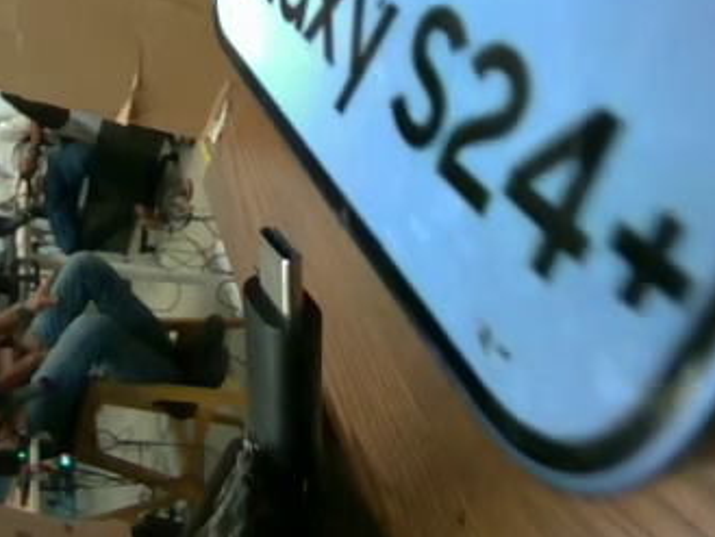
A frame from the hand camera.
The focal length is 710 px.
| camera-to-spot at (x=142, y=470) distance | 216cm |
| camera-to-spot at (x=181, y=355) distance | 214cm |
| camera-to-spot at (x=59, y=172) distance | 328cm |
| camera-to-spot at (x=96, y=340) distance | 180cm |
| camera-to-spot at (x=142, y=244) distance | 344cm |
